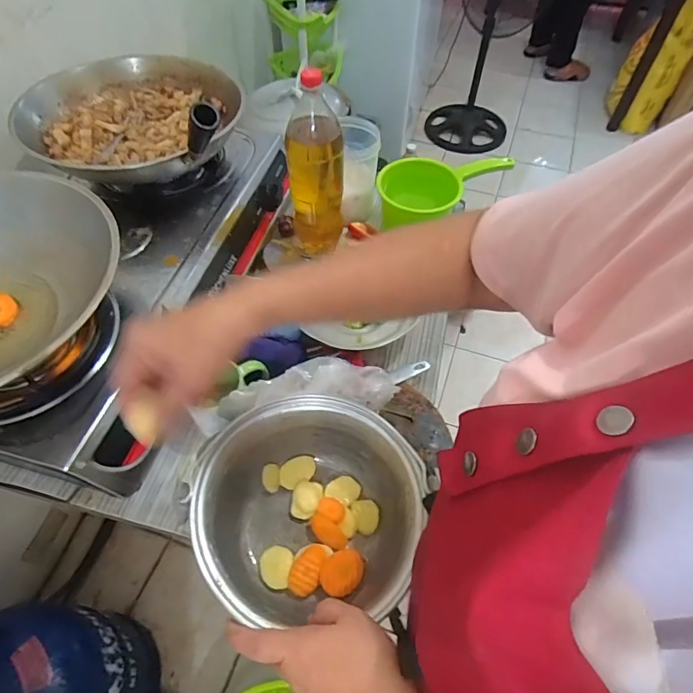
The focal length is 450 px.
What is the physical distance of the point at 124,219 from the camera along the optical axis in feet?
2.407

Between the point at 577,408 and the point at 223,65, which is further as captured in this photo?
the point at 223,65

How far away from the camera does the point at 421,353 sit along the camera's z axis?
74.4 cm

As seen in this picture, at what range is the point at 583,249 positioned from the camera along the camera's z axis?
257 millimetres

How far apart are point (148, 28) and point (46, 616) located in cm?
157.7

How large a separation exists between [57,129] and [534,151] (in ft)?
6.867

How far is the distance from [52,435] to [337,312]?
41.2 centimetres

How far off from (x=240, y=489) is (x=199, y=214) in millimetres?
470

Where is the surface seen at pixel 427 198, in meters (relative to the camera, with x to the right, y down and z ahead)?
(0.157, -0.287, 0.873)

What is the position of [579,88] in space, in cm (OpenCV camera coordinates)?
(121.6, -134.7, 234.2)

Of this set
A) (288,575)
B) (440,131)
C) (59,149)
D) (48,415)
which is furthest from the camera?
(440,131)

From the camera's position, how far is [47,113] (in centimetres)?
74.3

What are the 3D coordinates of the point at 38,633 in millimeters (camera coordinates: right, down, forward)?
(-528, 491, 769)

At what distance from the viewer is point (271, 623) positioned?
1.247 ft

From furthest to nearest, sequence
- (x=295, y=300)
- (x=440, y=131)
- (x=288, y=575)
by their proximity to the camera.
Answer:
1. (x=440, y=131)
2. (x=288, y=575)
3. (x=295, y=300)

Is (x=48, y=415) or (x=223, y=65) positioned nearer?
(x=48, y=415)

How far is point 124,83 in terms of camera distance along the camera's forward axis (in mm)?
832

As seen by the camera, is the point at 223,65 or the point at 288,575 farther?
the point at 223,65

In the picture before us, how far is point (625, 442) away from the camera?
0.190 metres

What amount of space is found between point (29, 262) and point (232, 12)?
47.02 inches

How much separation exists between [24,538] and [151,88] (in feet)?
3.218

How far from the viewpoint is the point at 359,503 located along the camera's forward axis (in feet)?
1.775

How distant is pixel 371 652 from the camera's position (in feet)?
1.117
